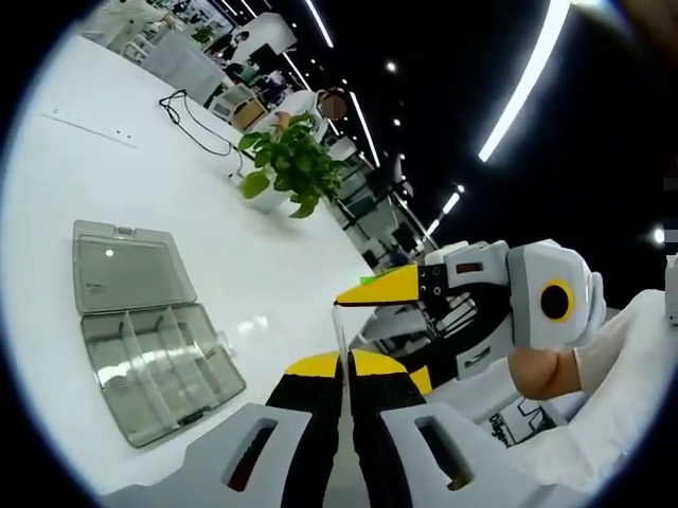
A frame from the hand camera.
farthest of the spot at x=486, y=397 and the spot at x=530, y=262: The spot at x=486, y=397
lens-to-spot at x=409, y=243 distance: 5.07 m
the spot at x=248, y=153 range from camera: 0.88 m
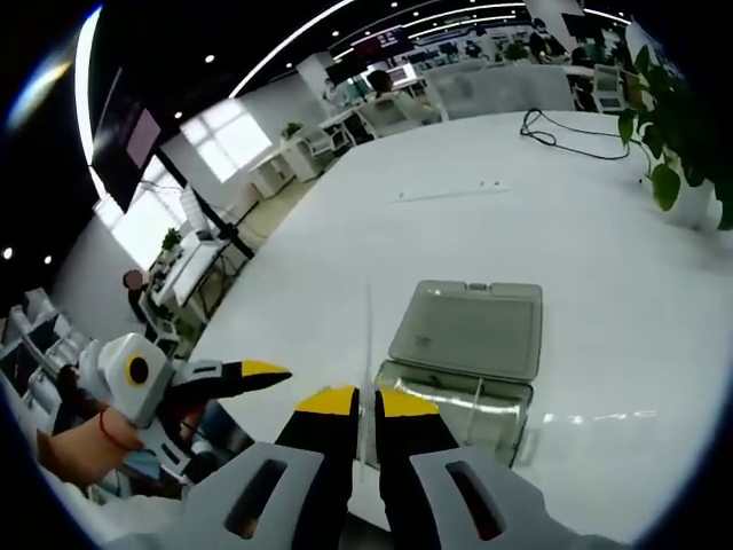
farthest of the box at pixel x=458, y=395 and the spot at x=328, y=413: The box at pixel x=458, y=395
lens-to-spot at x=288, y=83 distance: 4.35 m
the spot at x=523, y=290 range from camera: 0.24 m
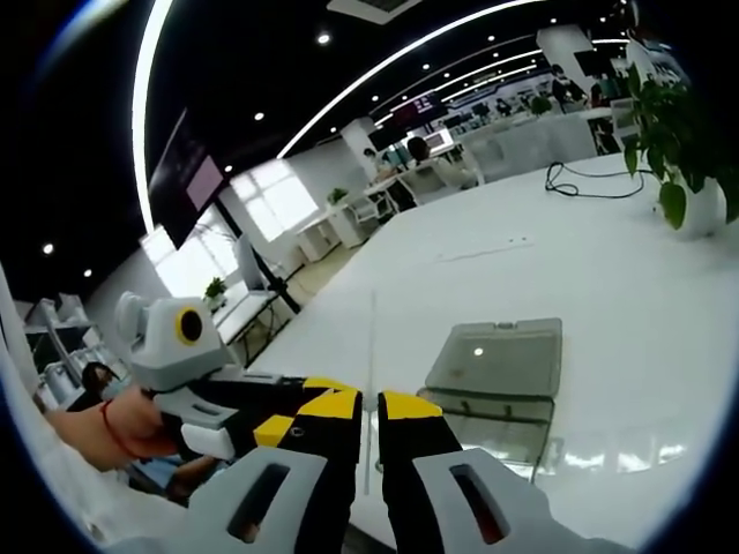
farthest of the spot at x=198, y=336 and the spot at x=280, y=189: The spot at x=280, y=189
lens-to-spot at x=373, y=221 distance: 3.90 m
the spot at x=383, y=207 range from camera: 3.65 m
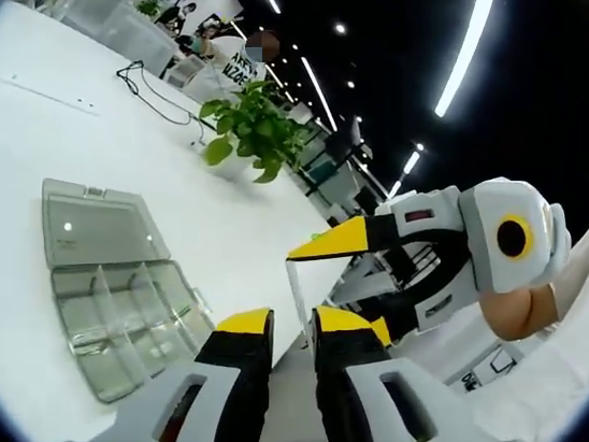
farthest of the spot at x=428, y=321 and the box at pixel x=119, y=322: The box at pixel x=119, y=322
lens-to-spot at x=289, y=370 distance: 0.29 m
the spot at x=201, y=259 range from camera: 0.35 m
